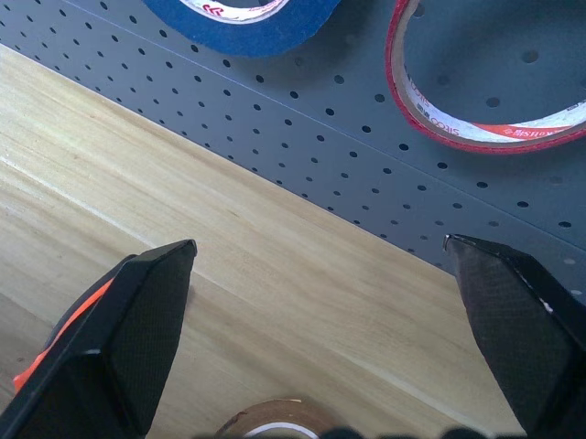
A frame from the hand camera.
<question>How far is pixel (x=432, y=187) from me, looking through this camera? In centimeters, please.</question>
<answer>22 cm</answer>
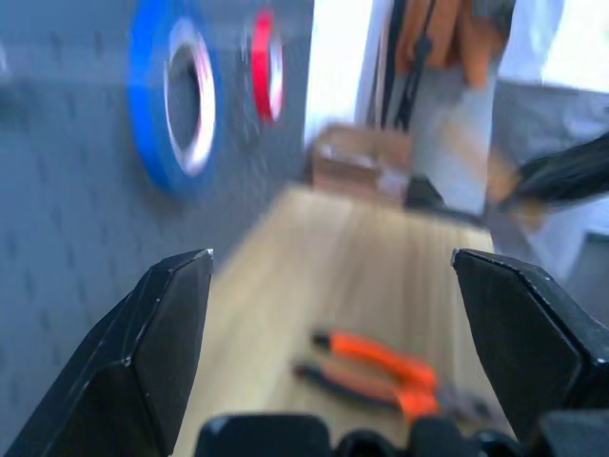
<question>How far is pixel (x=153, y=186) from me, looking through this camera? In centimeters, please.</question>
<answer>25 cm</answer>
